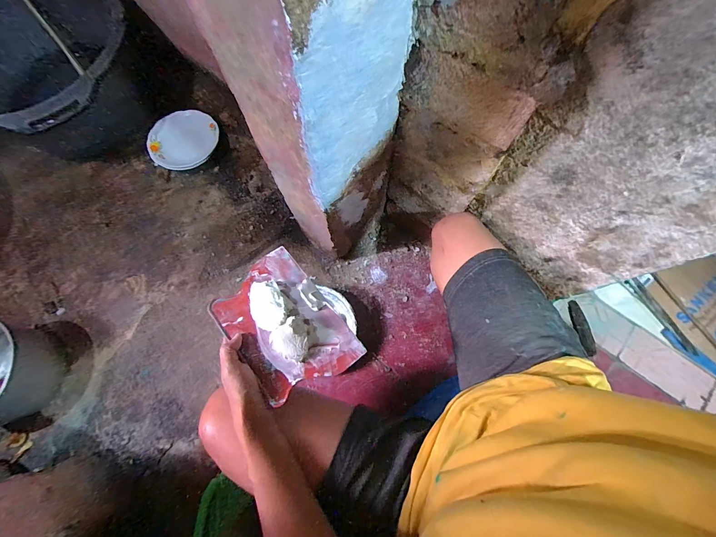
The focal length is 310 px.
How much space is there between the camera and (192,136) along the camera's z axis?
0.956 metres

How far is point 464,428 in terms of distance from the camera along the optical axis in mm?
404

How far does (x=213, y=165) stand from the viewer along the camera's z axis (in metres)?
0.950

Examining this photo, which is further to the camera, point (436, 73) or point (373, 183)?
point (373, 183)

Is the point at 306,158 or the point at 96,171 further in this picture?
the point at 96,171

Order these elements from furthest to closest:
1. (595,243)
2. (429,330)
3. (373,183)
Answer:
(429,330), (373,183), (595,243)

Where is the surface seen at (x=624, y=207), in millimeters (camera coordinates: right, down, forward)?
(369, -84, 429)

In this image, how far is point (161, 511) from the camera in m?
0.649

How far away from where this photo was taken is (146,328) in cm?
77.8

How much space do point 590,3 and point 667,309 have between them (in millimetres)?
954

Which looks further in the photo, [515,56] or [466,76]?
[466,76]

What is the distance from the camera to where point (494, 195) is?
0.576m

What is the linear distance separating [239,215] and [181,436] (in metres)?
0.576

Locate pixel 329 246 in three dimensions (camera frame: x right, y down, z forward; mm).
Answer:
(-67, -52, 724)

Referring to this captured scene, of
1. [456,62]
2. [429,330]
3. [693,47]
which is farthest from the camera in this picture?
[429,330]

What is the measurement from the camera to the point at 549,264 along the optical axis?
2.066 ft

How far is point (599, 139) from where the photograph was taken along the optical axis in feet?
1.250

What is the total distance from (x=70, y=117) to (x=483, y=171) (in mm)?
1131

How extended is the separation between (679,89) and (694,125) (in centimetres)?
4.4

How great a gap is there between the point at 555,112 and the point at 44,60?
1266mm

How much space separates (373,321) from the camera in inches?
30.43

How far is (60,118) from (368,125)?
99.1cm

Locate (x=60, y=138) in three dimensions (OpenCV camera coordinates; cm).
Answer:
(-83.8, -36.7, 87.4)
